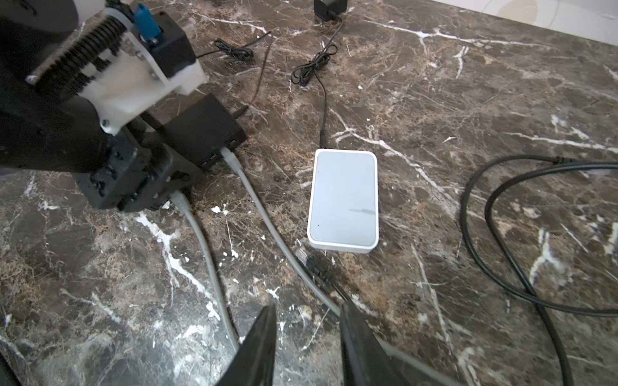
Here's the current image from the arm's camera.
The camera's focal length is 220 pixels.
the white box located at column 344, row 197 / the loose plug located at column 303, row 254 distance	69 mm
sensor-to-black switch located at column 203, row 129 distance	267 mm
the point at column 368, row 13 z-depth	383 mm
